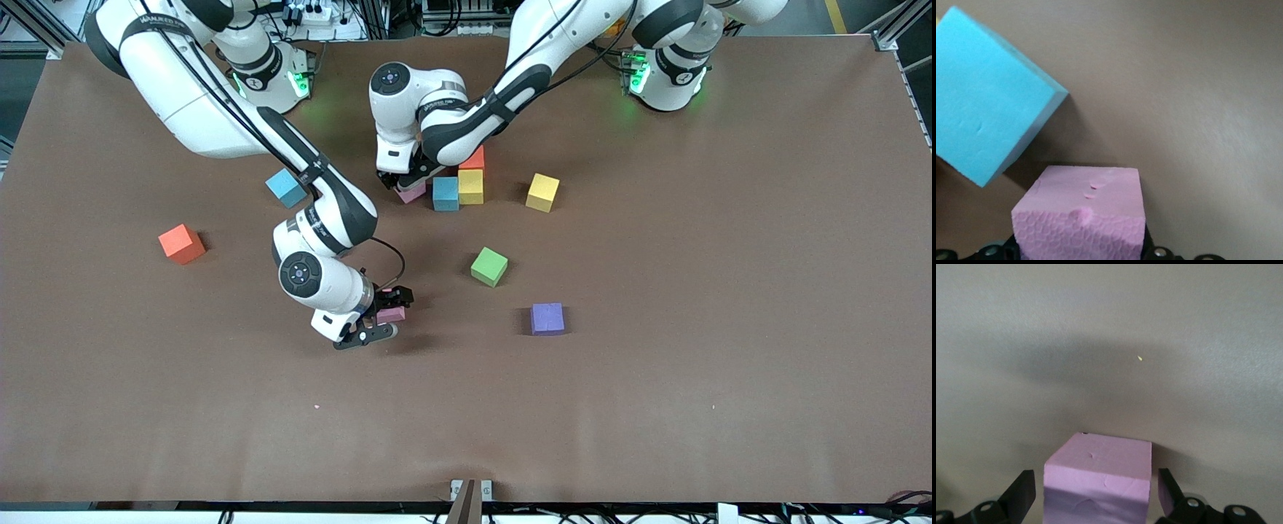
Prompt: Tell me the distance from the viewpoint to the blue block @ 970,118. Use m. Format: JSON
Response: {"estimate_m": 0.118}

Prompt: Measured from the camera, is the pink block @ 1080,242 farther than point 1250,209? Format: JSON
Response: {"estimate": false}

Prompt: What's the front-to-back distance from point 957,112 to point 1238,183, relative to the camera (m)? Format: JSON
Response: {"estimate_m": 0.076}

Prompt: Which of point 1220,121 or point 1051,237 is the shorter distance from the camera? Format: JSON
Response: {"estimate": "point 1051,237"}

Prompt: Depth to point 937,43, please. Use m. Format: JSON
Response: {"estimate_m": 0.113}

